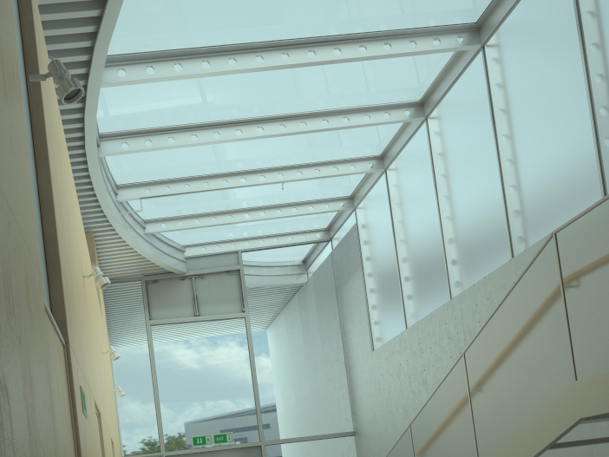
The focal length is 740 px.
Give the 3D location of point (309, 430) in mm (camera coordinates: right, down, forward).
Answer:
(129, 3939, 14433)

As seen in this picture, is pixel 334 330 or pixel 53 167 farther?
pixel 334 330

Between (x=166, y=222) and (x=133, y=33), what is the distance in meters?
5.61

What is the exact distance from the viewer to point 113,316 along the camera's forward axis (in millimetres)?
14418

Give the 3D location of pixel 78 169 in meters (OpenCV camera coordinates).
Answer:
(-2.86, -0.72, 9.80)

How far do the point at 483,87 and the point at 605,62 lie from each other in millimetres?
2291

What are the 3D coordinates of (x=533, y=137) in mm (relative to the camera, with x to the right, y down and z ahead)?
(2384, -875, 8553)

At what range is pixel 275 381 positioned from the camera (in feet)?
48.1

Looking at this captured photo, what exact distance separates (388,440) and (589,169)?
22.0ft

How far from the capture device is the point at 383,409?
12916 millimetres

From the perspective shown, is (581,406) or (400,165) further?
(400,165)

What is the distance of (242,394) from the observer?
567 inches

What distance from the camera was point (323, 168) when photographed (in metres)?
12.6

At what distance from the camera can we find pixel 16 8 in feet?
13.6

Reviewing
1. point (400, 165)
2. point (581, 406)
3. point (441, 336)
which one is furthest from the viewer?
point (400, 165)

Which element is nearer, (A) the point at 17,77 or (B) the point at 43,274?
(A) the point at 17,77

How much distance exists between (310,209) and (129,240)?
371 centimetres

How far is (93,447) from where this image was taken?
4530 mm

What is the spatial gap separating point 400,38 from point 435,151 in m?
1.95

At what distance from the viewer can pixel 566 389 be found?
16.2ft

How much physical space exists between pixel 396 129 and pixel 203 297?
5.25 m

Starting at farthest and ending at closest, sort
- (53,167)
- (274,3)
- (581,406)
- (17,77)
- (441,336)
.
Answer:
1. (441,336)
2. (274,3)
3. (581,406)
4. (53,167)
5. (17,77)

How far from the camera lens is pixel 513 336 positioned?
5681mm
